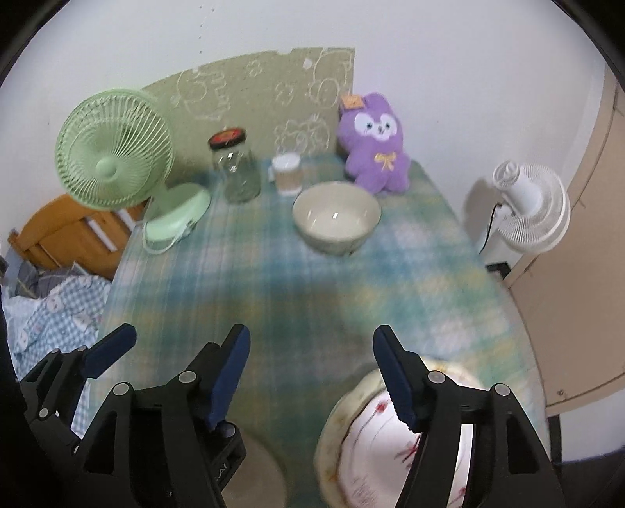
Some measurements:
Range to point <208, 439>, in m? 0.066 meters
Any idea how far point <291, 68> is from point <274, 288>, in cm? 42.3 centimeters
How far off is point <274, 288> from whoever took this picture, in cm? 34.5 centimeters
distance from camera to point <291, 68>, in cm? 35.6 centimeters
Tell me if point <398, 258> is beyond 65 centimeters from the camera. no
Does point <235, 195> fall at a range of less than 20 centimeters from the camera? no
